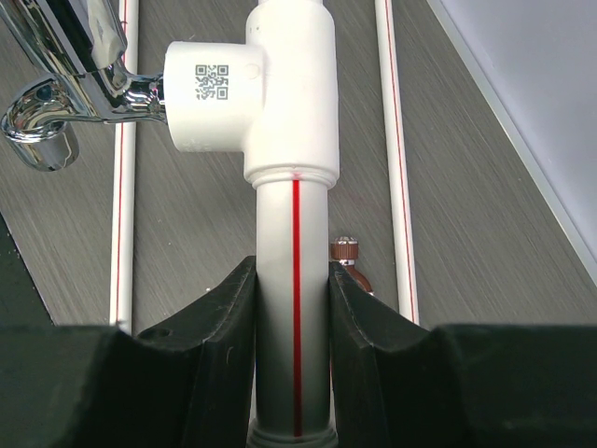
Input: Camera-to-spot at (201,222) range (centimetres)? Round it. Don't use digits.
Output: Fifty centimetres
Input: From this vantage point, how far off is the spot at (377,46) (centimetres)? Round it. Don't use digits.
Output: Fifty-seven centimetres
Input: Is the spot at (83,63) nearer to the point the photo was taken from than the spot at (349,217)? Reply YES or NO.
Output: YES
